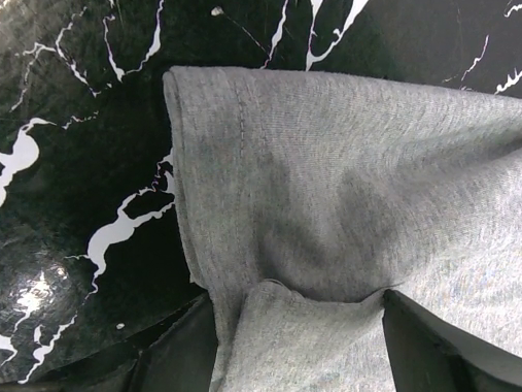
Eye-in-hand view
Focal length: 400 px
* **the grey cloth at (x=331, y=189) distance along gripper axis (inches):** 1
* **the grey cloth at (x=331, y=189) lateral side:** right
